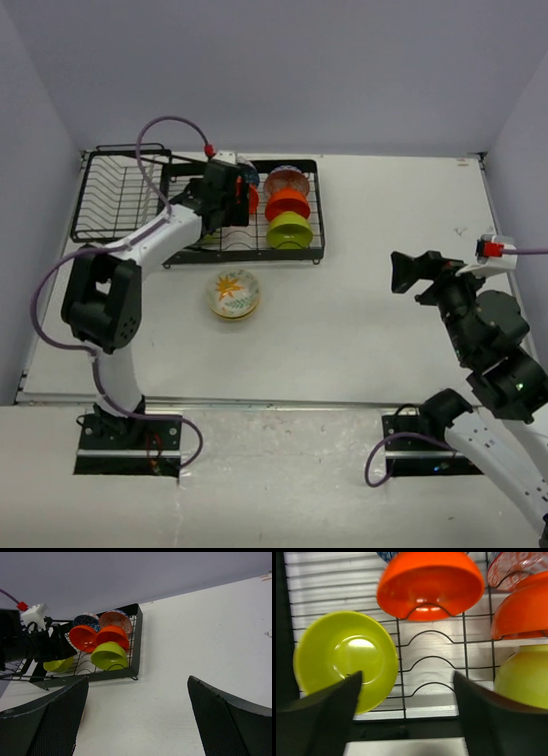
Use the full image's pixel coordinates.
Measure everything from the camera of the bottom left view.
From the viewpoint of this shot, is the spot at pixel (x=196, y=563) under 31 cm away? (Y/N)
N
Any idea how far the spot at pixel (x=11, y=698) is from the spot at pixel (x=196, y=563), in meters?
0.890 m
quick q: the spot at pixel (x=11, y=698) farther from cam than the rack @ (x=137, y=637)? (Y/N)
Y
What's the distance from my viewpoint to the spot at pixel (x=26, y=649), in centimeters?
37.5 cm
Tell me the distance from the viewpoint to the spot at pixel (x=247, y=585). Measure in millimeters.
548 mm
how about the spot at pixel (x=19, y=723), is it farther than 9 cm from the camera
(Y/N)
N
